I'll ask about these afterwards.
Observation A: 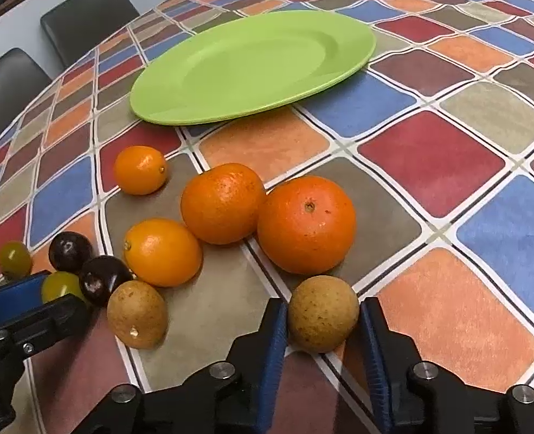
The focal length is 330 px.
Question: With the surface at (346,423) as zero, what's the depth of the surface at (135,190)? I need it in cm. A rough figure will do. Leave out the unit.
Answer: 9

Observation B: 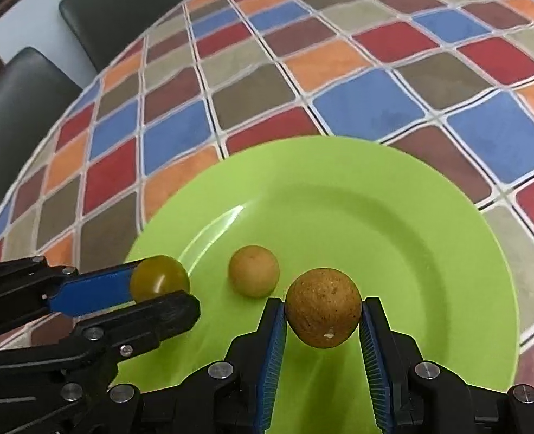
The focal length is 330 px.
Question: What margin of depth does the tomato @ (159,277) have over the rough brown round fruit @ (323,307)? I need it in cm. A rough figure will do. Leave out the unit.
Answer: 4

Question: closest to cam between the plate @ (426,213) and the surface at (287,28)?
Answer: plate @ (426,213)

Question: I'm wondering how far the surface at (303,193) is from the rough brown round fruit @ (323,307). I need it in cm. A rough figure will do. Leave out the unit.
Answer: 10

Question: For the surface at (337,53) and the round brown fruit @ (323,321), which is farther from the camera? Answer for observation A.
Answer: surface at (337,53)

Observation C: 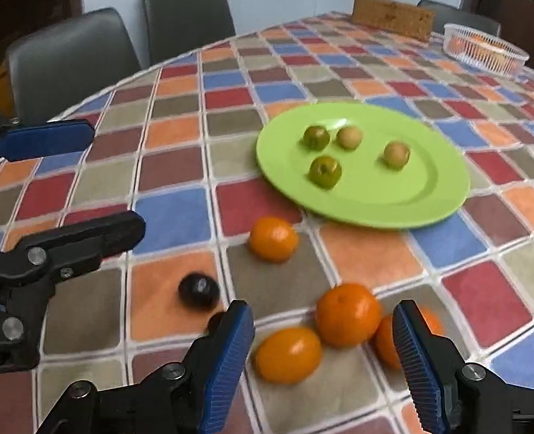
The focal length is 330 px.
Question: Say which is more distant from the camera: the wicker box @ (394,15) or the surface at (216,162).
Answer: wicker box @ (394,15)

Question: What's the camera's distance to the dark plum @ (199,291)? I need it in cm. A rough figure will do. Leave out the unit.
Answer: 20

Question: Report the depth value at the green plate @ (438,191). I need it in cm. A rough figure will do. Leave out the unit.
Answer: 29

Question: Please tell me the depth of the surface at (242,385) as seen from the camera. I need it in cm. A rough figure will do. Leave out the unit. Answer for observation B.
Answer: 7

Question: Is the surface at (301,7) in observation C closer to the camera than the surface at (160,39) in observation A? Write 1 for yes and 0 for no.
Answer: 0

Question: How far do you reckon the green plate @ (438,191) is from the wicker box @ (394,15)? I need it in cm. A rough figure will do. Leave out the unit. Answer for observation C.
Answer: 82

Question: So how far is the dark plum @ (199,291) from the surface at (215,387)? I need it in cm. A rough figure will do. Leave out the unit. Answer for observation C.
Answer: 13

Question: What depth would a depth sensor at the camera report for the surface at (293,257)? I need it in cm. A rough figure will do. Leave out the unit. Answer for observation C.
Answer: 25

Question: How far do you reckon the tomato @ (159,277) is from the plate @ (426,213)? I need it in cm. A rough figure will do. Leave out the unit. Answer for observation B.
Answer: 13

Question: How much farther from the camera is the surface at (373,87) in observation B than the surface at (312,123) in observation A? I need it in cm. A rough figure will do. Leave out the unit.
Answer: 3

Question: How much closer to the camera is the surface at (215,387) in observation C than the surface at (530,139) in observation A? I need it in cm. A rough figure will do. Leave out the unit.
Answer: 8

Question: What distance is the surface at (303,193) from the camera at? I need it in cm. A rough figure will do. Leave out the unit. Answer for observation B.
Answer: 20

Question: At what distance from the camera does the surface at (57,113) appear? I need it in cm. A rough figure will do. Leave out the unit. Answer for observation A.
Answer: 37

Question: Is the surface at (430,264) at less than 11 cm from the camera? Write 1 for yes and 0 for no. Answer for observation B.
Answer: 0

